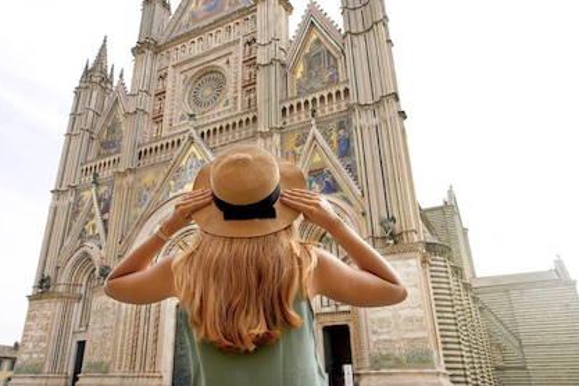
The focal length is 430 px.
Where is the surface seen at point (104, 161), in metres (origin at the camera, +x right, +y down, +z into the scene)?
(-9.91, -1.69, 22.44)

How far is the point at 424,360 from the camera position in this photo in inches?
502

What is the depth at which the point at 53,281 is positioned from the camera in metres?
20.2

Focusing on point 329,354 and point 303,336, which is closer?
point 303,336

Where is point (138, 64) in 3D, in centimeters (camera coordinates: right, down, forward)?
(-858, -729, 2370)

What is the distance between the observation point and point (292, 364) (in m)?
1.41

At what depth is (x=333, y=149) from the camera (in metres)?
16.7

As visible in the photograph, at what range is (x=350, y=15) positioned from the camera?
18785 mm

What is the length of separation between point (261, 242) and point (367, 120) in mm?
15488

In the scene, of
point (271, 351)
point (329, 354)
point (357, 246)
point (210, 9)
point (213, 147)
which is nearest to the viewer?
point (271, 351)

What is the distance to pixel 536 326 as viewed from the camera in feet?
92.3

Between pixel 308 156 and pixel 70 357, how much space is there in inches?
552

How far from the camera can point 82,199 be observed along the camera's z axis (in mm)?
22062

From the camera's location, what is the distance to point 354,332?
14274mm

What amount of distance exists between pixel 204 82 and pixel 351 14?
26.8 feet

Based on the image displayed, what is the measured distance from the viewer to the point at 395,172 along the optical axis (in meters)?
15.0

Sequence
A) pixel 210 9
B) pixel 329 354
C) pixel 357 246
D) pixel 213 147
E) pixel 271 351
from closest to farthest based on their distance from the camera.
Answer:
pixel 271 351 → pixel 357 246 → pixel 329 354 → pixel 213 147 → pixel 210 9

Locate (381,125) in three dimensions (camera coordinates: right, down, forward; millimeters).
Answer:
(3267, -2459, 16038)

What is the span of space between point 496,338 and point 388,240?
16555mm

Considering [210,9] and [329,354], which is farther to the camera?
[210,9]

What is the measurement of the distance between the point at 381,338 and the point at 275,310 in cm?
1288

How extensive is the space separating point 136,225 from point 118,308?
3615mm

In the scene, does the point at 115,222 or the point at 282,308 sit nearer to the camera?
the point at 282,308
